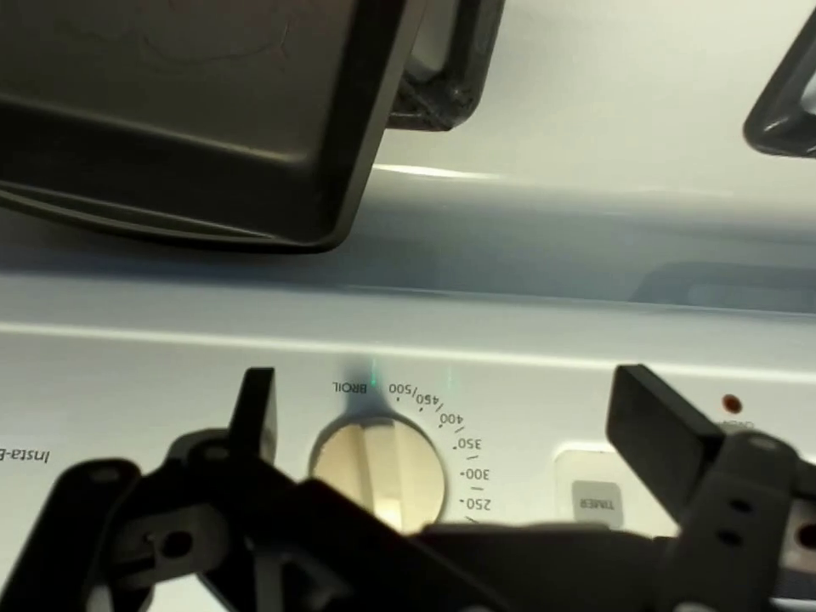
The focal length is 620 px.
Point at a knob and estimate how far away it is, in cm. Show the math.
Location: (382, 473)
Opposite edges: (326, 428), (444, 501)
Apparent span = √((444 - 326)² + (501 - 428)²) = 139 px
Physical span ≈ 5.2 cm
Depth = focal length × physical span / apparent span = 620 × 5.2 / 139 = 23.2 cm
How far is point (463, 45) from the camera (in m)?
0.30
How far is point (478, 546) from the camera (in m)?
0.09
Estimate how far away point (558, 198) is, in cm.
35.8
